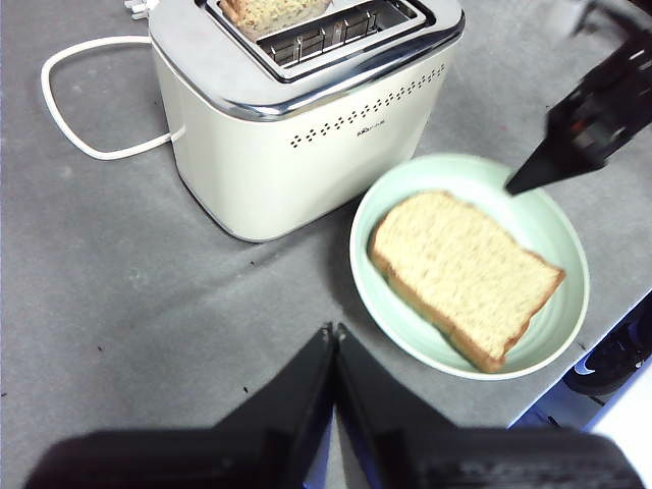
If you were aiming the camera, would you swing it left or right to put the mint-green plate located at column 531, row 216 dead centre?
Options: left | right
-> right
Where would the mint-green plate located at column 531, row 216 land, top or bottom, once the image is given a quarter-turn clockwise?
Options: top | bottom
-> bottom
